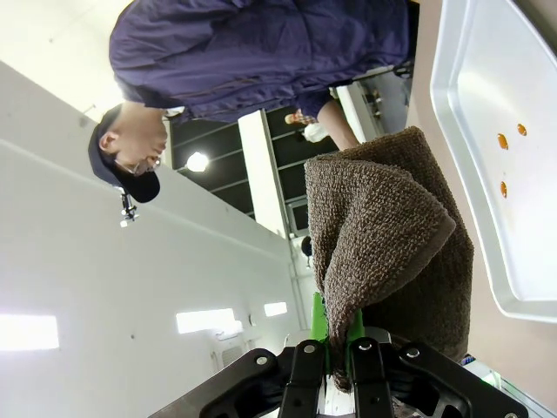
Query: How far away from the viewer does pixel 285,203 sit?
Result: 6.67 m
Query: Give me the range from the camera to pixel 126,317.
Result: 1.95 m
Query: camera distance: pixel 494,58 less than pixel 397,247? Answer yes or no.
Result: no
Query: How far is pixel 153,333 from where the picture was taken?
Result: 2.14 m
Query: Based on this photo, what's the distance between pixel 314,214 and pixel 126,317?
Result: 2.19 m
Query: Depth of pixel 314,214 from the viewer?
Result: 0.14 m
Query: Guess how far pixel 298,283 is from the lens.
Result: 6.22 m
